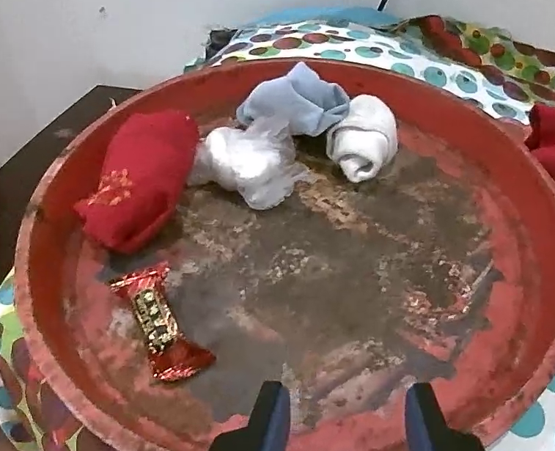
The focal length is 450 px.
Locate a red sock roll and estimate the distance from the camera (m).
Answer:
[136, 177], 0.241 m

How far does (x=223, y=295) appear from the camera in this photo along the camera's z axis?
23.7 centimetres

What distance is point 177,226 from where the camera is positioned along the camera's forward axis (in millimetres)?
275

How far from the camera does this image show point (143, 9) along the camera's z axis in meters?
0.60

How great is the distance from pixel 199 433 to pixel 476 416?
0.12m

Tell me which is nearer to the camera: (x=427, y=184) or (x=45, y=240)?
(x=45, y=240)

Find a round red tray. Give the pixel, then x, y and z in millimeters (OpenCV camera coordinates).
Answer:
[529, 201], at (162, -19, 260)

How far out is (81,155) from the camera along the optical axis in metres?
0.28

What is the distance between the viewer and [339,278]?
0.24m

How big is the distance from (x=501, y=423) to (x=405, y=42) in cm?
39.5

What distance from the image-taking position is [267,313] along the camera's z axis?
0.23 meters

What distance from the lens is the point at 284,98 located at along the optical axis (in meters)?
0.28

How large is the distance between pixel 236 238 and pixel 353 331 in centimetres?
8.9

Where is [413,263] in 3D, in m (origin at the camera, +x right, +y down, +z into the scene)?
(0.077, 0.021, 0.249)

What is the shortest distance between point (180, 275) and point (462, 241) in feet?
0.56

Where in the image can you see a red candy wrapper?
(158, 320)

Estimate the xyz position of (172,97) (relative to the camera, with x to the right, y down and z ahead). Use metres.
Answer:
(-0.083, -0.099, 0.334)

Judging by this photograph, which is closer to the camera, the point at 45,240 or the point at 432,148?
the point at 45,240

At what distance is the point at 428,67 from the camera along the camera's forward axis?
39.3cm

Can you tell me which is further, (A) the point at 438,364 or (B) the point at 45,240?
(B) the point at 45,240
